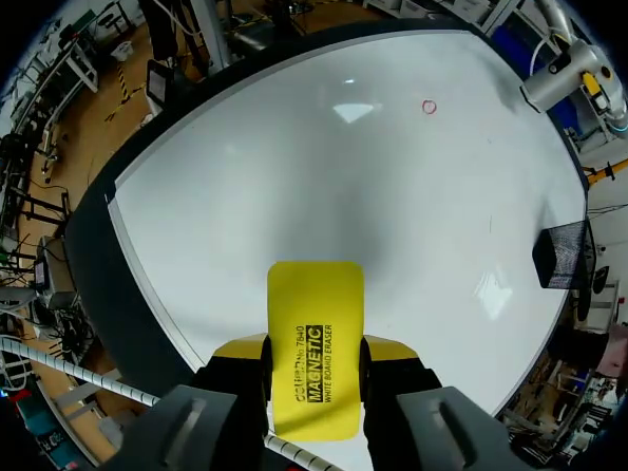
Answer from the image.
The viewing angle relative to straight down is 9°.
